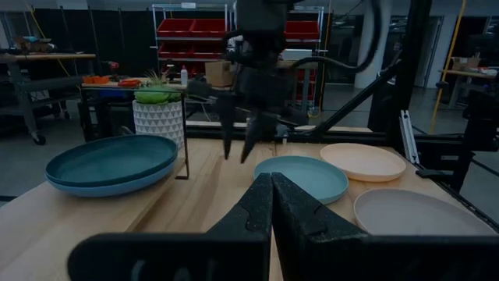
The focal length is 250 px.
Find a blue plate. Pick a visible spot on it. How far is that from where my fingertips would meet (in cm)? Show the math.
Where the fingertips would meet: pixel (274, 187), depth ≈ 11.0 cm
Blue plate: pixel (317, 176), depth ≈ 54.1 cm
Ahead = object depth - fingertip depth = 54.1 - 11.0 = 43.1 cm
Right of the fingertips ≈ 13.2 cm
Down from the fingertips ≈ 5.3 cm
Straight-line distance = √(ahead² + right² + down²) = √(43.1² + 13.2² + 5.3²) = 45.4 cm
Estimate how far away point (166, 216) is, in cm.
40.5
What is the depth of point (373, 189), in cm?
47.3
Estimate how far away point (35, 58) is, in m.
2.91
